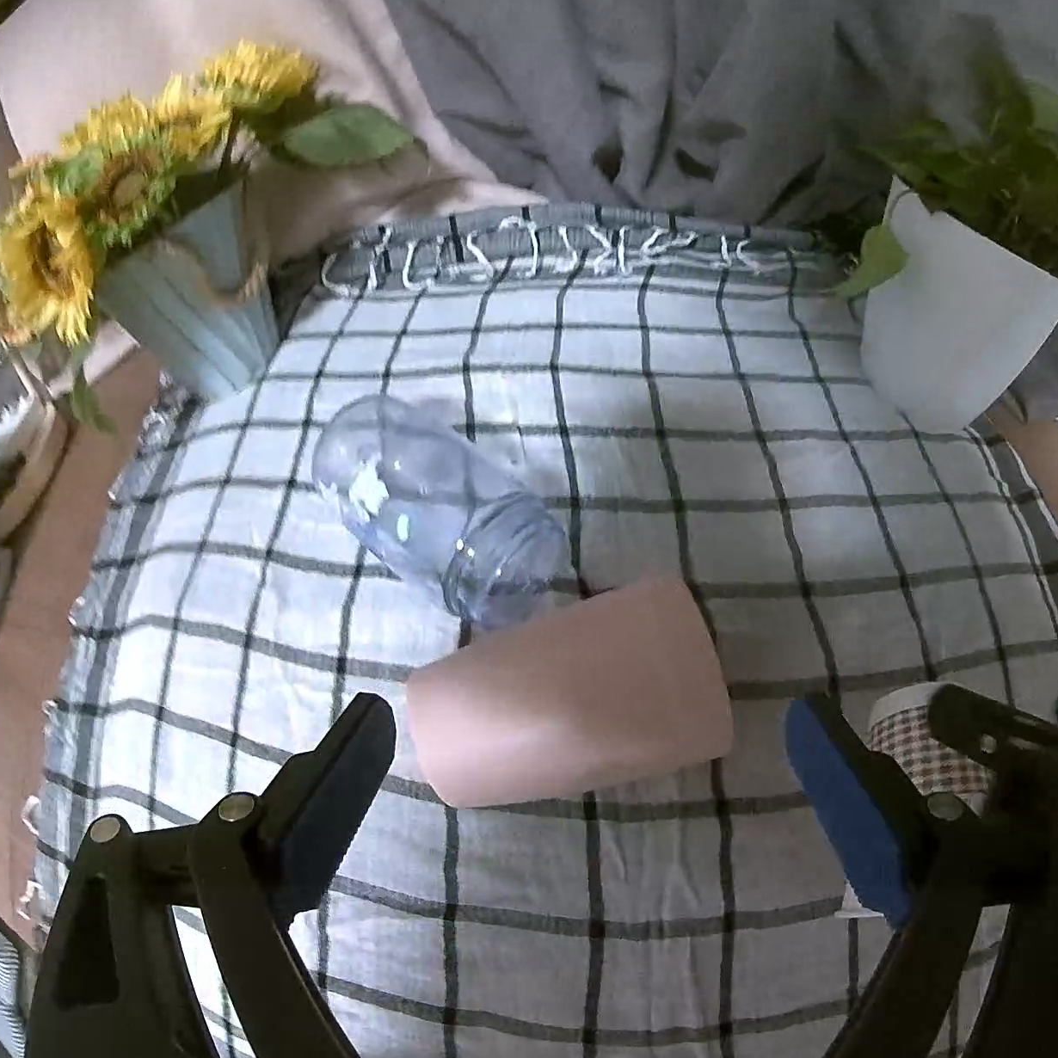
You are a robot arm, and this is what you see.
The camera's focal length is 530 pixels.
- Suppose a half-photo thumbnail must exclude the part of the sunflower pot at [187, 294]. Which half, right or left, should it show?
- right
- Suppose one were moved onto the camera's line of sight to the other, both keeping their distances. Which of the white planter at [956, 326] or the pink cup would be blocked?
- the white planter
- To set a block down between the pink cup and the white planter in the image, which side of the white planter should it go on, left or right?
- left
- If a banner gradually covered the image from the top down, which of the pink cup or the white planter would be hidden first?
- the white planter
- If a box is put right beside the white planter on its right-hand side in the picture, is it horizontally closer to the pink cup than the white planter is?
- no
